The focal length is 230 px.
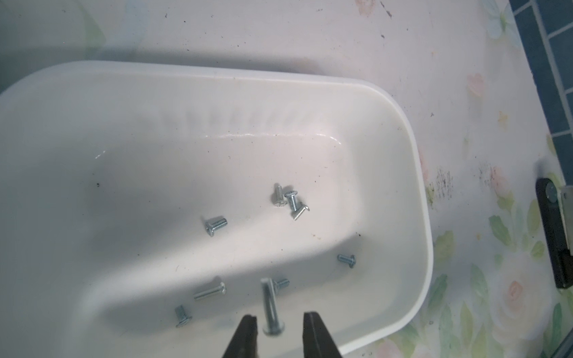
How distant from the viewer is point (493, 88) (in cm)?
34.3

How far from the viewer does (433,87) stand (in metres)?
0.294

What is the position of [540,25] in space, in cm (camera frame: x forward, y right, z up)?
(40.0, 42.7, 24.2)

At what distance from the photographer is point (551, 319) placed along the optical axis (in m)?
0.333

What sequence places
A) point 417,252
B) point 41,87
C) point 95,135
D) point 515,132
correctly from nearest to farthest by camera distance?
point 41,87
point 95,135
point 417,252
point 515,132

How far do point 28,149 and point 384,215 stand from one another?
235mm

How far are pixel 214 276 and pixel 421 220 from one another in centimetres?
16.0

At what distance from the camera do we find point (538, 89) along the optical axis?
40.8 centimetres

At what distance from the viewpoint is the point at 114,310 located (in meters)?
0.151

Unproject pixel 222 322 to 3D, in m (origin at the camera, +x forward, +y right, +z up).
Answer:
(0.174, -0.050, -0.105)

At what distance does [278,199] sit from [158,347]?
0.134 m

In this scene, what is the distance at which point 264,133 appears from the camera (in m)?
0.201

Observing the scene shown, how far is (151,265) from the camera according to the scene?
161 millimetres

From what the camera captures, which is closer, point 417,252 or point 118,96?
point 118,96

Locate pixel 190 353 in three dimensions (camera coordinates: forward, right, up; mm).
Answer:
(164, -71, -121)

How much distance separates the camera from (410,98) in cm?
27.7

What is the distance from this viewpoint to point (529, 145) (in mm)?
362

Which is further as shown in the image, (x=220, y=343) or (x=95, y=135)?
(x=220, y=343)

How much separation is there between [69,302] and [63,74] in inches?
5.21

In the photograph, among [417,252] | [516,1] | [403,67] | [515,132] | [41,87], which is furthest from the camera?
[516,1]

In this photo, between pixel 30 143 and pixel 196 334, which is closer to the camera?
pixel 30 143

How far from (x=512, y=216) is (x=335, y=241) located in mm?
293

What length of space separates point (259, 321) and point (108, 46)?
0.750 ft
